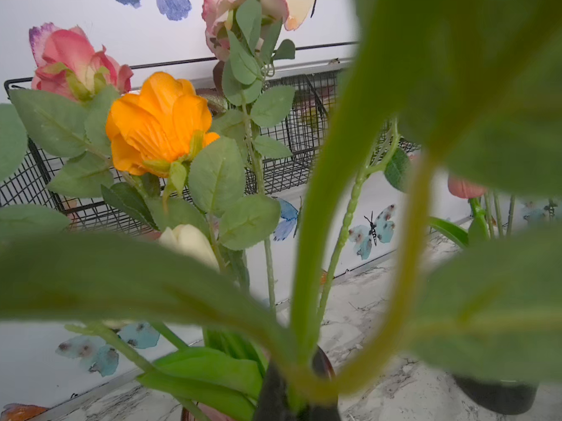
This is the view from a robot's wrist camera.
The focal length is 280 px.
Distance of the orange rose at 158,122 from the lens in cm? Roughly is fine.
About 18 centimetres
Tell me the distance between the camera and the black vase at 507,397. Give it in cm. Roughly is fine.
About 34 centimetres
